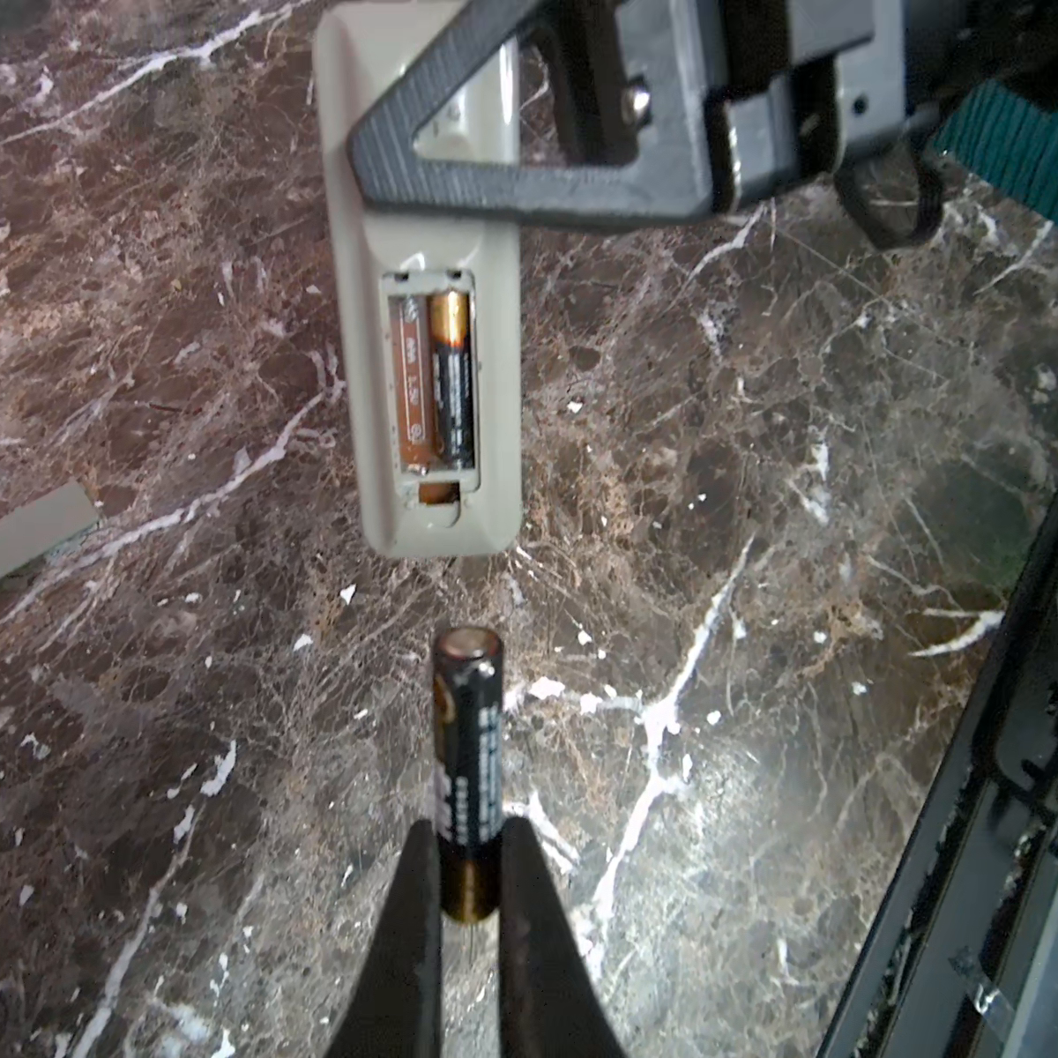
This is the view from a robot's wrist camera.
[request] How much does the battery at [471, 724] measure along its longest side? In cm, please. Round it. Digits only.
[reply] 4
[request] What's the z-distance of the remote at [437, 536] from the camera? In cm, please. Round it. Digits only.
[reply] 18
